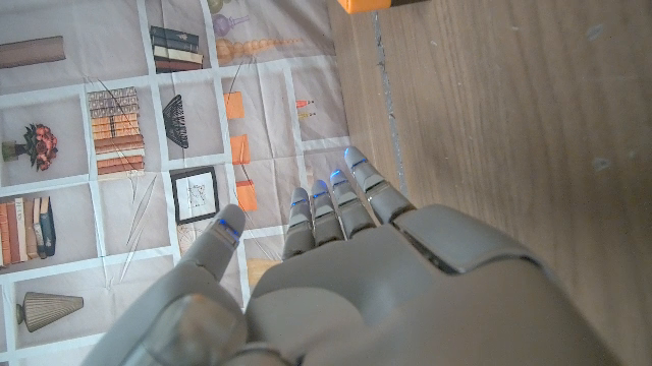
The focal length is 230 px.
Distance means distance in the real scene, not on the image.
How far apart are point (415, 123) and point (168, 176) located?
513 millimetres

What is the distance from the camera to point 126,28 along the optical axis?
512mm

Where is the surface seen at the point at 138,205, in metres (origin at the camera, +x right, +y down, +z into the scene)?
(-0.400, 0.035, 0.499)

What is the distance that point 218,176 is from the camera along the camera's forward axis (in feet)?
1.671

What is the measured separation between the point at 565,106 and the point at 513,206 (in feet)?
0.177

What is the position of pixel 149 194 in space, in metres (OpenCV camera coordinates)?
(-0.377, 0.013, 0.501)

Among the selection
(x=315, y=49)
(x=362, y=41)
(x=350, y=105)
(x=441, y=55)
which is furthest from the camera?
(x=315, y=49)

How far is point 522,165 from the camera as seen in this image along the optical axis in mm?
120

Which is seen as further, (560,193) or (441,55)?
(441,55)

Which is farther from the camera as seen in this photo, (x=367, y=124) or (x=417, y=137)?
(x=367, y=124)

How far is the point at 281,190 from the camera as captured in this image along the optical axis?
1.699ft

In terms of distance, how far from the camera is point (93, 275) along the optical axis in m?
0.490

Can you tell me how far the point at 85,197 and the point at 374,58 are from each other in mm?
639

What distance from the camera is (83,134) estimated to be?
0.501 metres

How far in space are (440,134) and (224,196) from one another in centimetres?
45.2

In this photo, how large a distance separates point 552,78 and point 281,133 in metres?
0.468

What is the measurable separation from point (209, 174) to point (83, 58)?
0.366 meters

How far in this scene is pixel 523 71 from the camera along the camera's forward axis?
111 mm

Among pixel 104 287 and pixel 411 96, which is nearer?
pixel 411 96

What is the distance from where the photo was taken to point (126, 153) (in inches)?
19.79

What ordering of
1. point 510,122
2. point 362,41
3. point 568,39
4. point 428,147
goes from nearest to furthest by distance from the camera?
1. point 568,39
2. point 510,122
3. point 428,147
4. point 362,41

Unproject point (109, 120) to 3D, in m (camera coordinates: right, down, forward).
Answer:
(-0.467, -0.138, 0.504)

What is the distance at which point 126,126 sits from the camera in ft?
1.657
